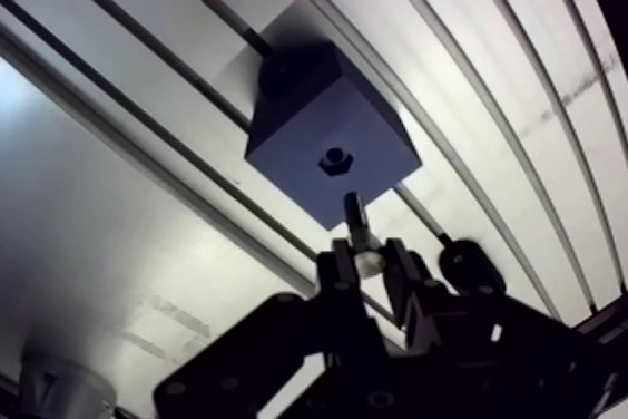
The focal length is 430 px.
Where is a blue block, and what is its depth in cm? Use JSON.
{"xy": [329, 143], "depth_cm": 23.5}
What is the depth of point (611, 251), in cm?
39.4
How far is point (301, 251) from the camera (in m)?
0.382
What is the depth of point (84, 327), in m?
0.440
